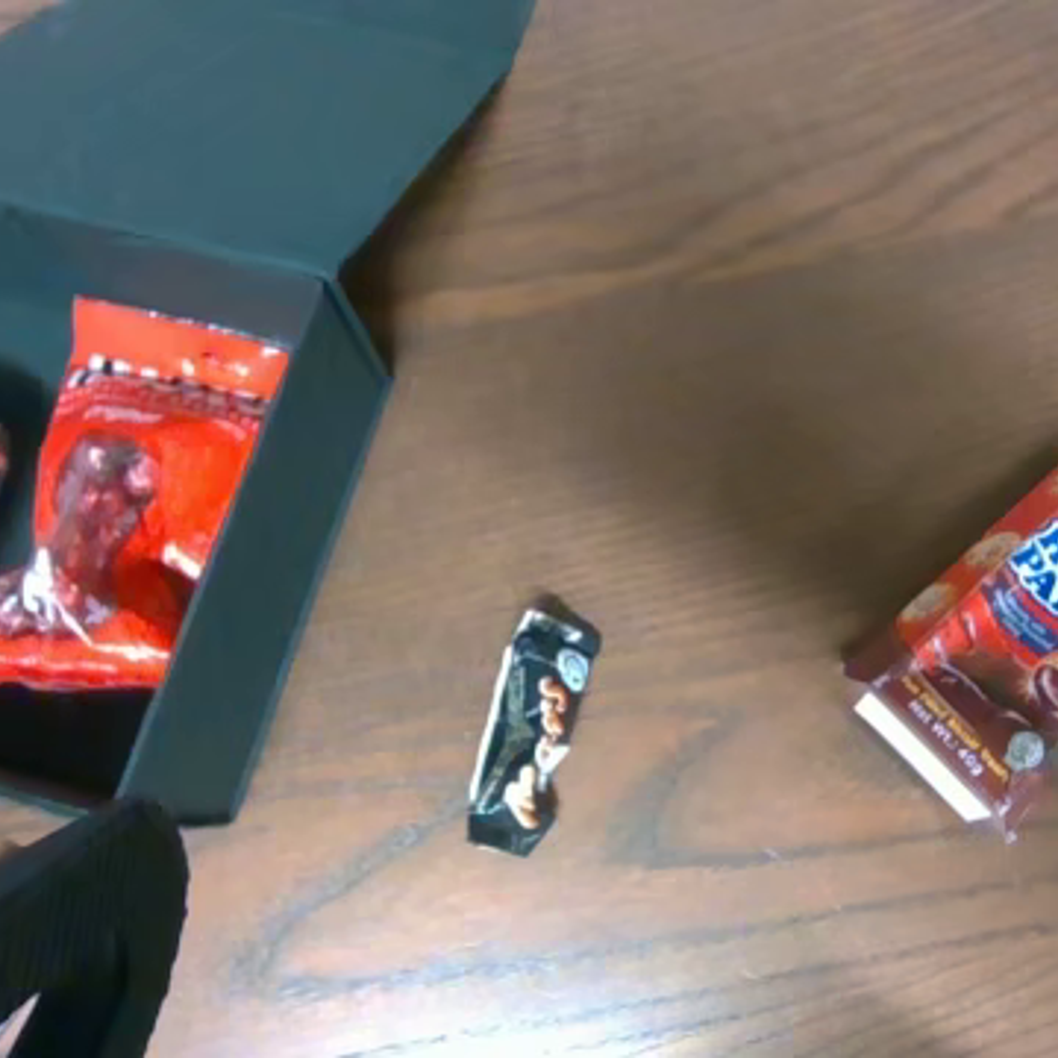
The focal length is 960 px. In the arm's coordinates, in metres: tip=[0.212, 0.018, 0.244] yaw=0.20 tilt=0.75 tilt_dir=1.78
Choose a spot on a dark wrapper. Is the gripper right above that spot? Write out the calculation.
Dark wrapper: at (551, 650)
Going straight down, the gripper lands at: (649, 853)
Gap right in the picture ≈ -0.035 m
Gap up in the picture ≈ 0.068 m
Picture right, in the arm's axes = (cos(yaw), sin(yaw)) = (cos(0.20), sin(0.20)) = (0.980, 0.199)
Picture up, in the arm's axes = (-sin(yaw), cos(yaw)) = (-0.199, 0.980)
Move = gap right · picture right + gap up · picture up = -0.035 · (0.980, 0.199) + 0.068 · (-0.199, 0.980) = (-0.048, 0.060) m
Goal = tip + move = (0.212, 0.018) + (-0.048, 0.060) = (0.164, 0.078) m
Length of the move = √((-0.048)² + 0.060²) = 0.077 m
Lined up (within 0.02 m)? 0.077 ≥ 0.02, so no
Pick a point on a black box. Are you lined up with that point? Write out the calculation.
Black box: at (160, 157)
Going straight down, the gripper lands at: (649, 853)
Gap right in the picture ≈ -0.175 m
Gap up in the picture ≈ 0.231 m
Picture right, in the arm's axes = (cos(yaw), sin(yaw)) = (cos(0.20), sin(0.20)) = (0.980, 0.199)
Picture up, in the arm's axes = (-sin(yaw), cos(yaw)) = (-0.199, 0.980)
Move = gap right · picture right + gap up · picture up = -0.175 · (0.980, 0.199) + 0.231 · (-0.199, 0.980) = (-0.217, 0.192) m
Goal = tip + move = (0.212, 0.018) + (-0.217, 0.192) = (-0.005, 0.210) m
Length of the move = √((-0.217)² + 0.192²) = 0.290 m
Lined up (within 0.02 m)? 0.290 ≥ 0.02, so no
